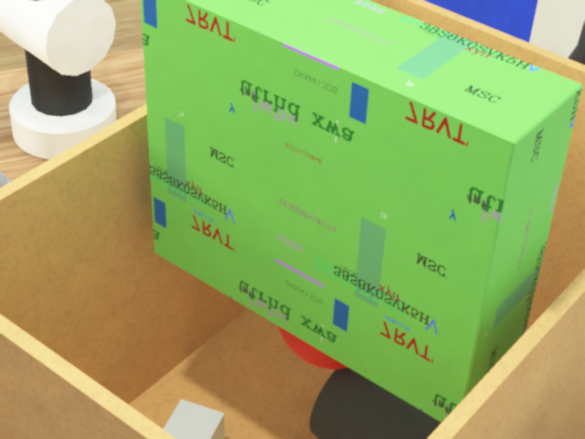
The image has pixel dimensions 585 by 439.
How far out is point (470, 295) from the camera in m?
0.50

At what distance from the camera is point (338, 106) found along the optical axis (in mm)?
495

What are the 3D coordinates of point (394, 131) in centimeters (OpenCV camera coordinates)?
(4.4, -3.8, 48.0)

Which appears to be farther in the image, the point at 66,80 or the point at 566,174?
the point at 66,80

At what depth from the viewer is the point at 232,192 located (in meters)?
0.57

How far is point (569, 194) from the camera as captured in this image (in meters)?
0.72

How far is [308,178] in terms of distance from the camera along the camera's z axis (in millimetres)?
531

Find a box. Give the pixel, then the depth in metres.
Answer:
(356, 179), 0.510 metres

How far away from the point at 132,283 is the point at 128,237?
0.04m

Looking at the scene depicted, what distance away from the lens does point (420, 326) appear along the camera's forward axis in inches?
20.89

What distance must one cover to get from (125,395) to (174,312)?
0.06m

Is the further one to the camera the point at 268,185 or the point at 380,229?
the point at 268,185

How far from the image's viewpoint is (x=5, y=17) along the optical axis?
0.89 meters

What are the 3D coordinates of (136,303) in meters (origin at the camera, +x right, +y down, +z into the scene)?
(-0.097, 0.052, 0.691)

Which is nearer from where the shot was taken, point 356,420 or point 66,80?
point 356,420

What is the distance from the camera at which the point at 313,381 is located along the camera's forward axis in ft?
2.49

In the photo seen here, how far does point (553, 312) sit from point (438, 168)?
3.63 inches

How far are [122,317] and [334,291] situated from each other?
0.590 ft
